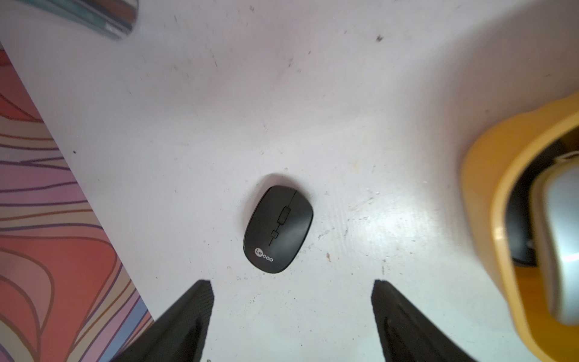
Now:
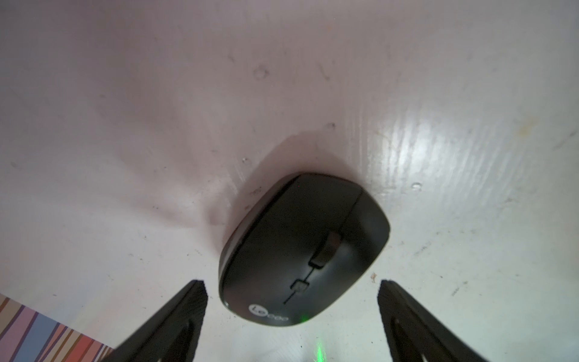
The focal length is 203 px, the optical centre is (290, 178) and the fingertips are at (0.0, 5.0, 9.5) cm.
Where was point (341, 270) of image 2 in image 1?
[292, 228]
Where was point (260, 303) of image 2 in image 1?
[259, 246]
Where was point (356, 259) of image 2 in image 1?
[298, 224]
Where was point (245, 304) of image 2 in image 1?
[253, 249]
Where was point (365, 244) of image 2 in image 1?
[301, 215]
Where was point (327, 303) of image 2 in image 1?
[291, 256]
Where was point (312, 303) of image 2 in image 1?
[282, 248]
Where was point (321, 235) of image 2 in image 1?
[281, 209]
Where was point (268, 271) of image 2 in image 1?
[262, 227]
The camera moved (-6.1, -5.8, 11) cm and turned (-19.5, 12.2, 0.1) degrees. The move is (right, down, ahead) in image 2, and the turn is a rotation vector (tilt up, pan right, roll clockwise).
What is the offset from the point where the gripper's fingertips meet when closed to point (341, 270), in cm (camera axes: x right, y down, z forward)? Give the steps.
In image 1: (292, 228)
Lens distortion: small
Without the rotation = (292, 228) rotated by (19.5, -12.2, -0.1) degrees = (248, 158)
Parallax in y = 158 - 270 = -112 px
Pixels from centre = 158 - 178 = -20 px
Depth = (focal length * move down - pixels from centre * move ahead) / parallax = (203 * (-5.8) - (-20) * 11) / (-112) = (-1177.4 - (-220)) / (-112) = -957.4 / (-112) = 8.5 cm
Right of the camera ~ 2.2 cm
Down from the camera ~ 3.7 cm
From the fingertips = (right, down, depth) - fingertips = (2.2, 3.7, 8.5) - (0.0, 5.0, 9.5) = (2.2, -1.3, -1.0) cm
Between the fingers? maybe
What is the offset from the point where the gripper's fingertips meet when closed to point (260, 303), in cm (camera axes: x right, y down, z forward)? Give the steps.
In image 1: (259, 246)
Lens distortion: small
Without the rotation = (259, 246) rotated by (19.5, -12.2, -0.1) degrees = (215, 176)
Parallax in y = 176 - 303 = -127 px
Pixels from centre = 176 - 178 = -2 px
Depth = (focal length * move down - pixels from centre * move ahead) / parallax = (203 * (-5.8) - (-2) * 11) / (-127) = (-1177.4 - (-22)) / (-127) = -1155.4 / (-127) = 9.1 cm
Right of the camera ~ -1.3 cm
Down from the camera ~ 5.3 cm
From the fingertips = (right, down, depth) - fingertips = (-1.3, 5.3, 9.1) - (0.0, 5.0, 9.5) = (-1.3, 0.3, -0.4) cm
Between the fingers? yes
